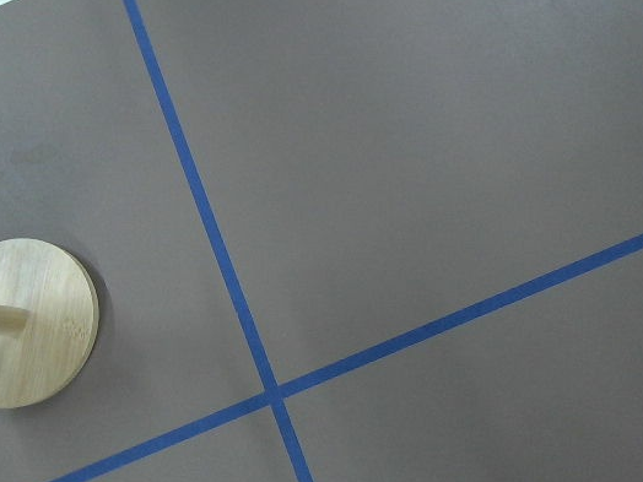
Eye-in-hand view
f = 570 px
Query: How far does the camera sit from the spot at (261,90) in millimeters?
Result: 466 millimeters
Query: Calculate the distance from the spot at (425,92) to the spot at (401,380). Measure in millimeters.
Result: 224 millimeters
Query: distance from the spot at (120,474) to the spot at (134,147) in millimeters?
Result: 252 millimeters
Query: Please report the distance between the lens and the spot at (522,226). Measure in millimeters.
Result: 426 millimeters
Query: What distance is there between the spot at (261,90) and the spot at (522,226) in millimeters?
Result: 232 millimeters
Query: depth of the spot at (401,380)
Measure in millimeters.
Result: 414 millimeters
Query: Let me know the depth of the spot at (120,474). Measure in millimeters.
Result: 420 millimeters
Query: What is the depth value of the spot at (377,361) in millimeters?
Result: 418 millimeters
